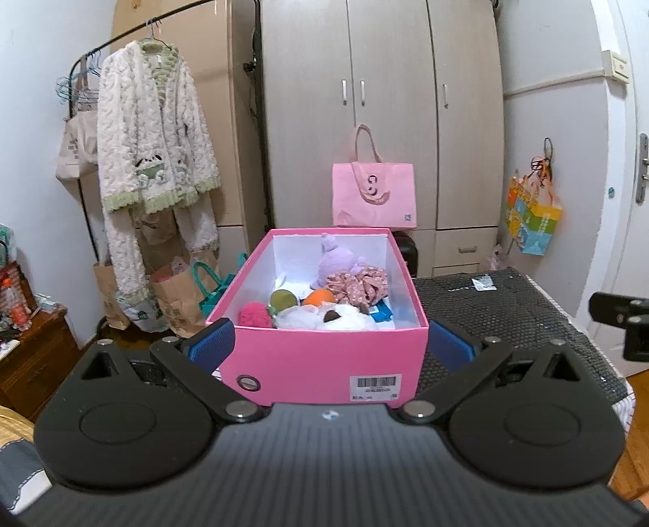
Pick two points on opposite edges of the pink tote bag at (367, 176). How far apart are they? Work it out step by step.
Actual size ≈ 31.1 cm
Edge pixels: (332, 176), (413, 176)
Apparent size = 413 − 332 = 81 px
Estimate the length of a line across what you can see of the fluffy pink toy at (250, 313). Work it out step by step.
Actual size ≈ 3.6 cm
Edge pixels: (239, 313), (270, 315)
Apparent size = √((270 − 239)² + (315 − 313)²) = 31 px
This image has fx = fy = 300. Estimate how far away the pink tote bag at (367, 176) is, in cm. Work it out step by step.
Distance from the camera = focal length × actual size ÷ apparent size = 300 × 31.1 ÷ 81 = 115.2 cm
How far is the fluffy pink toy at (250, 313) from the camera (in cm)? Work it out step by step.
Distance from the camera = focal length × actual size ÷ apparent size = 300 × 3.6 ÷ 31 = 34.8 cm
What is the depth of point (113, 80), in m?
0.663
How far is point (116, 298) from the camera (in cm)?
107.9
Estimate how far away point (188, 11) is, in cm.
97.8
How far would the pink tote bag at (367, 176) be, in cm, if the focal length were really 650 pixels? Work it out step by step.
Distance from the camera = focal length × actual size ÷ apparent size = 650 × 31.1 ÷ 81 = 249.6 cm
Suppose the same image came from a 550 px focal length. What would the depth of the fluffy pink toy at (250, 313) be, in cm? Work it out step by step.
Distance from the camera = focal length × actual size ÷ apparent size = 550 × 3.6 ÷ 31 = 63.9 cm
